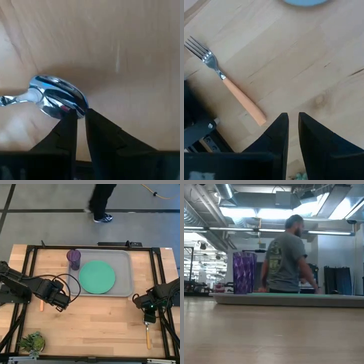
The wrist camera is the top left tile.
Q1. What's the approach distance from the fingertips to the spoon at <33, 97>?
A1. 2.8cm.

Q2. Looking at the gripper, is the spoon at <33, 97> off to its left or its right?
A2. Left.

